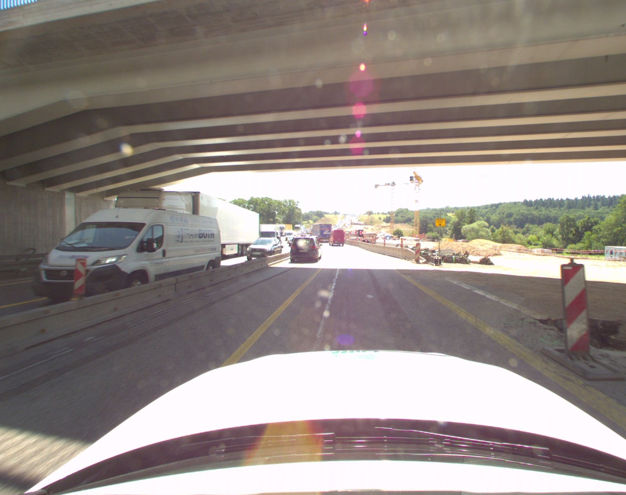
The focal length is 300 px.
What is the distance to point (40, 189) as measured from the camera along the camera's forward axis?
1892 centimetres

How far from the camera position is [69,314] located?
214 inches

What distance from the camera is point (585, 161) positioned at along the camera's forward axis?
509 inches

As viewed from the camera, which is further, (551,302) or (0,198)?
(0,198)

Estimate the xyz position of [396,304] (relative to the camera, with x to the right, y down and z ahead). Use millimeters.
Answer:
(1964, 1294, 6703)

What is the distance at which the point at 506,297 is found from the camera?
704cm

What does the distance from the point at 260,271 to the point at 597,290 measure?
12.9 meters

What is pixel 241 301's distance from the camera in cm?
766

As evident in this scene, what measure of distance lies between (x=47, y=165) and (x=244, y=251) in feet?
41.8

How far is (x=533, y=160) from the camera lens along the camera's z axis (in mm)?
13395

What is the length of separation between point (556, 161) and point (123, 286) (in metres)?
18.3

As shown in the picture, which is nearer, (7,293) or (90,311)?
(90,311)

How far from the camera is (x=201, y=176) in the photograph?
20619 mm

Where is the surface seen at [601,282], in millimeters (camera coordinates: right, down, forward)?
(11613, 1418, 10611)

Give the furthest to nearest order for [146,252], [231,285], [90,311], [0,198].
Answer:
[0,198] > [231,285] > [146,252] > [90,311]

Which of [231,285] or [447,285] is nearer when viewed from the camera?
[447,285]

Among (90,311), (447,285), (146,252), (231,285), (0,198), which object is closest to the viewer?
(90,311)

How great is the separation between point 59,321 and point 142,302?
6.10 feet

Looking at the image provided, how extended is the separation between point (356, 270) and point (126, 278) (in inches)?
365

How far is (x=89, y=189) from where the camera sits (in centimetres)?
2116

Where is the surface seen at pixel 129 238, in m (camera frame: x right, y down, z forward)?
(-5.44, -0.28, 9.77)

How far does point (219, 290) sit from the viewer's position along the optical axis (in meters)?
9.38

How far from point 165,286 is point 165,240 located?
6.84 ft
